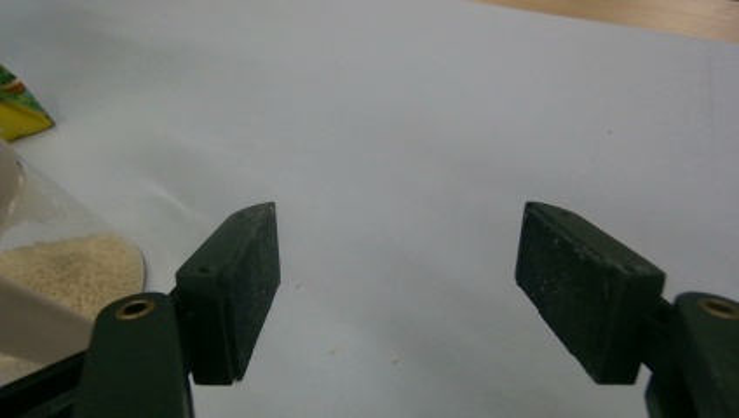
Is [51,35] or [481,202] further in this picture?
[51,35]

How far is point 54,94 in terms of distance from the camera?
312 millimetres

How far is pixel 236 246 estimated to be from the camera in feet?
0.254

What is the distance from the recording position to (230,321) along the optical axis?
6.9 cm

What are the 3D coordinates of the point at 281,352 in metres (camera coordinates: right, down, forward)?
(-0.037, 0.061, 0.161)

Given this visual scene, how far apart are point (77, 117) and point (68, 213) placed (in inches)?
4.03

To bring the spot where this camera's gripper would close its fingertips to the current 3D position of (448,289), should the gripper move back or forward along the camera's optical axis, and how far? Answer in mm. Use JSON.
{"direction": "forward", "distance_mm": 53}

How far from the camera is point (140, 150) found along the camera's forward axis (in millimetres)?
256

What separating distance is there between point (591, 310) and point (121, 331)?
8.3 cm

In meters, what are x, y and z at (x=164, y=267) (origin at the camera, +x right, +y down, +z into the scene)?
(-0.106, 0.031, 0.196)

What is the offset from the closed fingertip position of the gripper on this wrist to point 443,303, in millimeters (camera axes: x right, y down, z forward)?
(23, 34, 50)

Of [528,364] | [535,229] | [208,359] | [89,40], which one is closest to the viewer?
[208,359]

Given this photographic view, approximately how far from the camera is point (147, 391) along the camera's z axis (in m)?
0.050

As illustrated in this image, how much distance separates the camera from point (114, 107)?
0.954 ft

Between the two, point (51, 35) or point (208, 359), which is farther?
point (51, 35)

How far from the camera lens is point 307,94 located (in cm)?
26.2

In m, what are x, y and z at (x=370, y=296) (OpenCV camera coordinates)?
(0.001, 0.040, 0.170)

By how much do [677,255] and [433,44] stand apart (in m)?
0.200

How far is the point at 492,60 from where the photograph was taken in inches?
10.01

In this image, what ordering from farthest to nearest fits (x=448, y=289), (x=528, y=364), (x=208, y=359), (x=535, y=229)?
(x=448, y=289), (x=528, y=364), (x=535, y=229), (x=208, y=359)

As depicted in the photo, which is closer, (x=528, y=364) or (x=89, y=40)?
(x=528, y=364)

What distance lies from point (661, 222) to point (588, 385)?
0.276 ft

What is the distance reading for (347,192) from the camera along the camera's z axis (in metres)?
0.207

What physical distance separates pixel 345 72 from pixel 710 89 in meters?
0.218

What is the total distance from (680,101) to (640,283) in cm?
20.4

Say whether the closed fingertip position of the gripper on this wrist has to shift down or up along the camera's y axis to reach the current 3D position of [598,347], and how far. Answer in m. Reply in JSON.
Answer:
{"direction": "down", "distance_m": 0.019}

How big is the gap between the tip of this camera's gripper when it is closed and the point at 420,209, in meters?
0.083
